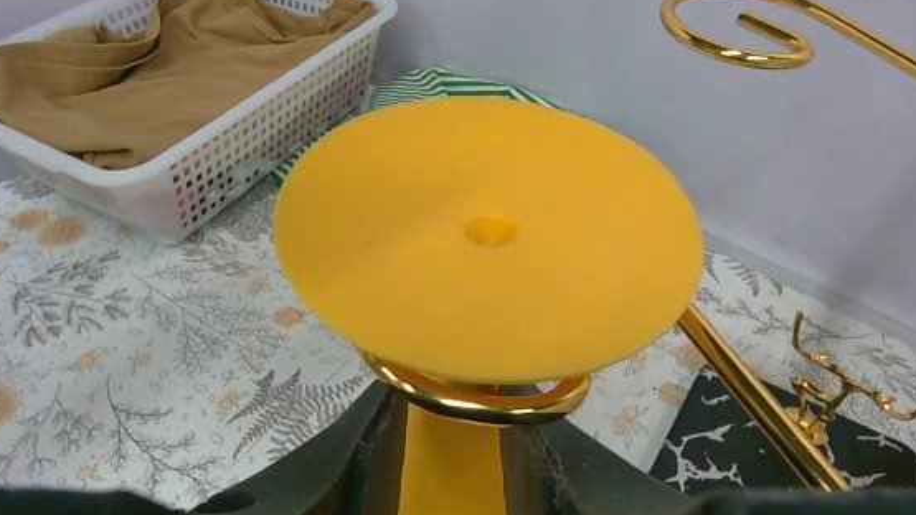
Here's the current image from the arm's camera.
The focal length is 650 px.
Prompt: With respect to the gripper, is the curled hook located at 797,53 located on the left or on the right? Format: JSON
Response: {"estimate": "right"}

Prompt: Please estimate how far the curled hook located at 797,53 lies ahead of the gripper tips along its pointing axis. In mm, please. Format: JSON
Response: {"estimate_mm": 90}

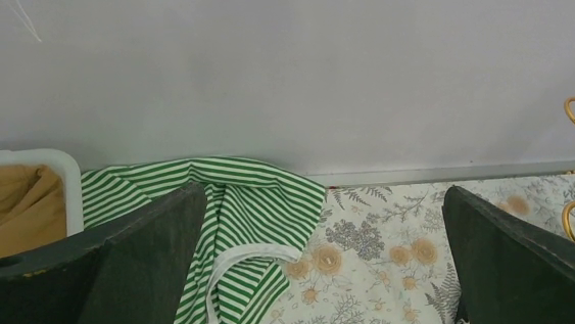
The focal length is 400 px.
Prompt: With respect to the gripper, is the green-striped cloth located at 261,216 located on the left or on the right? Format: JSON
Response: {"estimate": "left"}

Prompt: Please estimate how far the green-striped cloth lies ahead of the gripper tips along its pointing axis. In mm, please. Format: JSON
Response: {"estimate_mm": 186}

